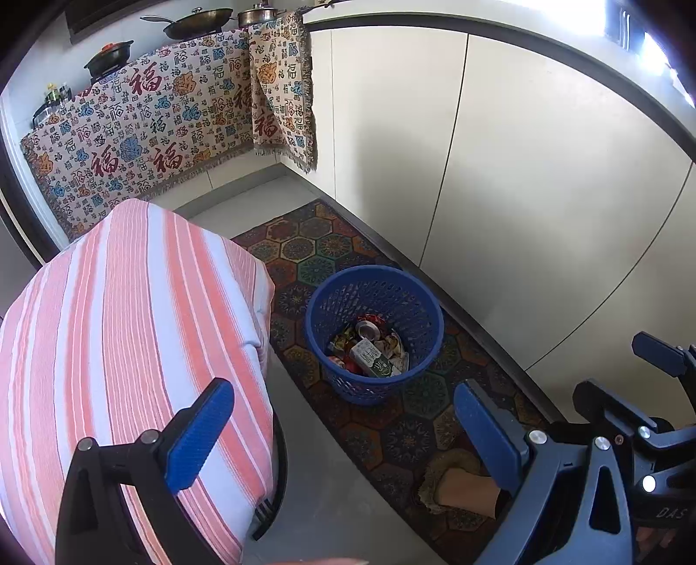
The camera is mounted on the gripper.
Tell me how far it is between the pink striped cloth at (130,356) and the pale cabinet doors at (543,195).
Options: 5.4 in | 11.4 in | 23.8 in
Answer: 23.8 in
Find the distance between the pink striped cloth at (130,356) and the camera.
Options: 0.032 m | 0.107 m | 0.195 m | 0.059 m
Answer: 0.195 m
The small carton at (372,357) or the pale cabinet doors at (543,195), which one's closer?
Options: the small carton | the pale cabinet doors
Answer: the pale cabinet doors
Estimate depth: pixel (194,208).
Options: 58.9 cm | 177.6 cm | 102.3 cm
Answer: 102.3 cm
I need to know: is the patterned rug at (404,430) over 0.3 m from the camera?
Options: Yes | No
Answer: Yes
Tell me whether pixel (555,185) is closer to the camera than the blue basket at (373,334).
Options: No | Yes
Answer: Yes
